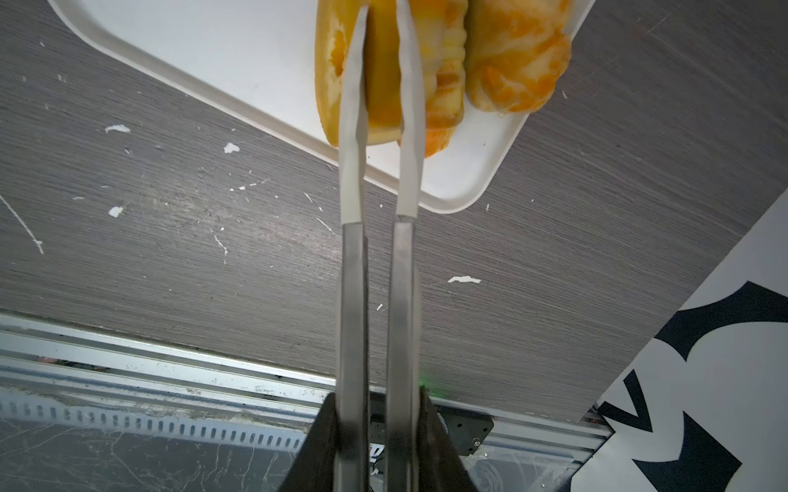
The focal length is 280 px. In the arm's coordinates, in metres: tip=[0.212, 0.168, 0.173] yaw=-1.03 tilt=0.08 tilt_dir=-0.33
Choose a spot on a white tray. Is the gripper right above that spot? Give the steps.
White tray: at (231, 52)
Going straight down, the gripper lands at: (361, 229)
Error right in the image ≈ -0.084 m
Error up in the image ≈ 0.123 m
Image right, in the arm's axes = (cos(yaw), sin(yaw)) = (cos(-1.03), sin(-1.03)) = (0.515, -0.857)
Image up, in the arm's axes = (-sin(yaw), cos(yaw)) = (0.857, 0.515)
Move = error right · image right + error up · image up = -0.084 · (0.515, -0.857) + 0.123 · (0.857, 0.515) = (0.062, 0.135) m
Goal = tip + move = (0.212, 0.168) + (0.062, 0.135) = (0.274, 0.303) m
Length of the move = √(0.062² + 0.135²) = 0.149 m
Lined up (within 0.02 m)? 0.149 ≥ 0.02, so no
